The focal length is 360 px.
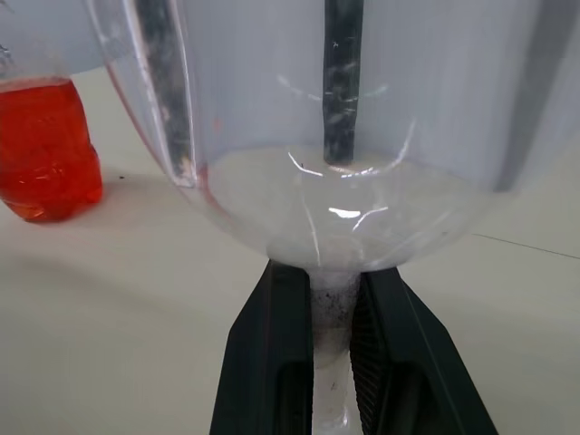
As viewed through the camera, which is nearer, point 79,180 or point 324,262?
point 324,262

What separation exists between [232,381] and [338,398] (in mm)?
38

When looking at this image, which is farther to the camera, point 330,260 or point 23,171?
point 23,171

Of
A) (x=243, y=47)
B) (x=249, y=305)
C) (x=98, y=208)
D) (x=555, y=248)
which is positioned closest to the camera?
(x=249, y=305)

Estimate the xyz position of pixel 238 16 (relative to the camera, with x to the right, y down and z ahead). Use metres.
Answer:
(-0.017, -0.070, 0.123)

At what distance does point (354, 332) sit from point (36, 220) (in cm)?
25.9

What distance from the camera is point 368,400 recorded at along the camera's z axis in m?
0.066

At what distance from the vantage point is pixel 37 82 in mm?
208

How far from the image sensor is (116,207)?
26.8 centimetres

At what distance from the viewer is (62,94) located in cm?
21.6

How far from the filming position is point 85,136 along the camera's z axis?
0.239 meters

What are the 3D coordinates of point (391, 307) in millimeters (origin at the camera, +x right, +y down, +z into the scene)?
(19, 17, 66)

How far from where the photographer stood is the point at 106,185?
293mm

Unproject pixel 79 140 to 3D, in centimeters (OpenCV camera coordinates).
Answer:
(-13.7, -5.1, 23.3)

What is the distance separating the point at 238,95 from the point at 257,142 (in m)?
0.019

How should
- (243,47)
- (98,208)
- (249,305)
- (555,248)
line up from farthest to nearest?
(98,208)
(555,248)
(243,47)
(249,305)

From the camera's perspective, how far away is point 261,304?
6.6cm

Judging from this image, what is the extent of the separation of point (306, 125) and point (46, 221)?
21.7 cm

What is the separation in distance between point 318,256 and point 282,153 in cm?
3.8

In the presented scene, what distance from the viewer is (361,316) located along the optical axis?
0.071 meters

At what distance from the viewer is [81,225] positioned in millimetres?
253

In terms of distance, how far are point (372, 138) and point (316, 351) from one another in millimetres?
89

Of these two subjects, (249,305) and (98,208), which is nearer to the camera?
(249,305)
